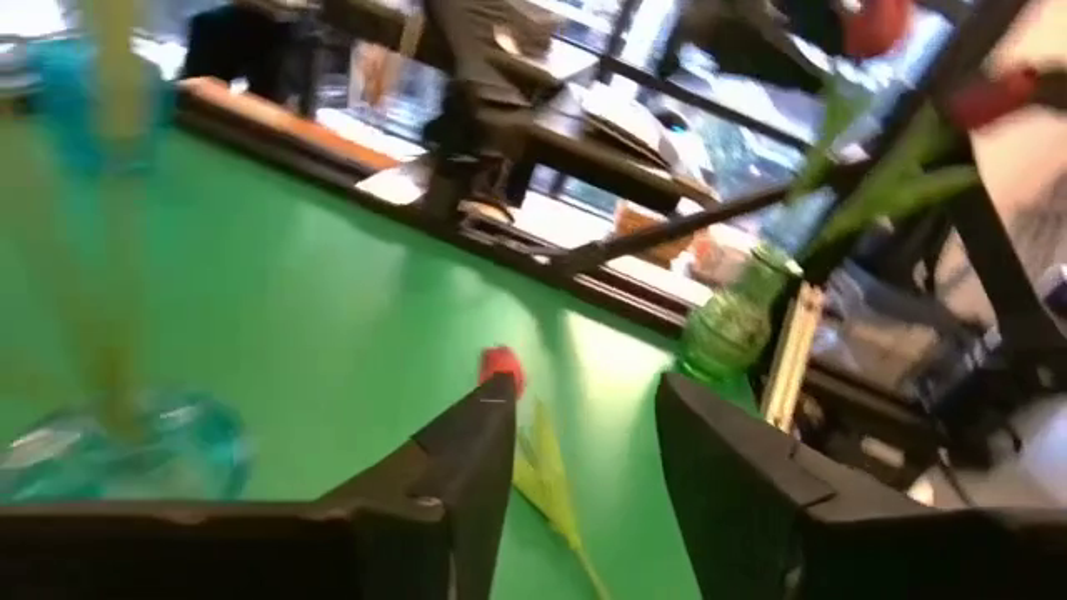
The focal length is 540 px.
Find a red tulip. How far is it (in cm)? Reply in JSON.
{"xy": [876, 25], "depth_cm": 34.5}
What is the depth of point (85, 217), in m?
0.412
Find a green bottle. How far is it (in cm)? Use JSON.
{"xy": [727, 327], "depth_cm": 49.4}
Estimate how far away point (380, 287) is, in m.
0.468
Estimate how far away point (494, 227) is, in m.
0.600
